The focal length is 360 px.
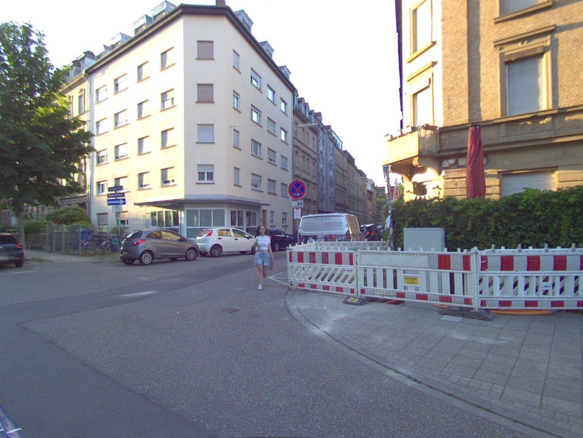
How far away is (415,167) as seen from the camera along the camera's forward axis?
52.7 feet

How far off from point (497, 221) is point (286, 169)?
3234 centimetres

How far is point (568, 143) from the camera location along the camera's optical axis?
39.9ft

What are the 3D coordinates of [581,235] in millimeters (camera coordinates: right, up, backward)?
(4846, -274, -6365)

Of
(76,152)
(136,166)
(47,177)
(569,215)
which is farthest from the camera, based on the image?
(136,166)

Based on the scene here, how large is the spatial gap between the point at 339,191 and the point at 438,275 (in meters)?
61.8

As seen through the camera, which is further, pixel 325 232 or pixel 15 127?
pixel 15 127

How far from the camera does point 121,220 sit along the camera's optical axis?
3064 cm

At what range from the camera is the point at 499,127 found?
13.3m

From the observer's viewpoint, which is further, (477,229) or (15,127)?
(15,127)

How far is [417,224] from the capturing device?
26.3ft

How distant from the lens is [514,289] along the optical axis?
20.1 feet

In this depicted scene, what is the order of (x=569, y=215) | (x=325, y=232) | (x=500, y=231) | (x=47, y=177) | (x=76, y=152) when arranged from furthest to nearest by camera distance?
(x=76, y=152)
(x=47, y=177)
(x=325, y=232)
(x=500, y=231)
(x=569, y=215)

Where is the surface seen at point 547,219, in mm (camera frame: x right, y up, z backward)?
(4523, -2, -6683)

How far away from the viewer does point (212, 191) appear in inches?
989

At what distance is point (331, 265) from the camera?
8.05 m

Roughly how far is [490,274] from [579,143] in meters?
8.84

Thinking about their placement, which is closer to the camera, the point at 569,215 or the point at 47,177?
the point at 569,215

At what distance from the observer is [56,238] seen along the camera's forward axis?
71.3 feet

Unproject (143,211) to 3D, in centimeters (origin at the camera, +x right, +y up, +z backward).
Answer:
(-1177, 57, -2820)

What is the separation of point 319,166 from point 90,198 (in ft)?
101

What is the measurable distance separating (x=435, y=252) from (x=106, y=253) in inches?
766

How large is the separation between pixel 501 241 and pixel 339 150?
6316cm
